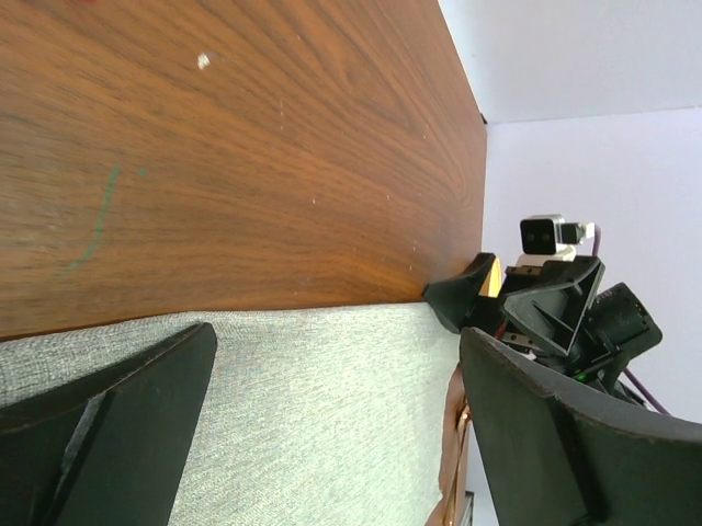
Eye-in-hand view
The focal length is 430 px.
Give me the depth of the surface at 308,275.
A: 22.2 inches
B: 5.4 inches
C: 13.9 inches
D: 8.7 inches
D

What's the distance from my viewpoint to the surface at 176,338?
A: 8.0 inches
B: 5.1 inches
B

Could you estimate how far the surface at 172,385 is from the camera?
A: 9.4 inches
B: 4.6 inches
B

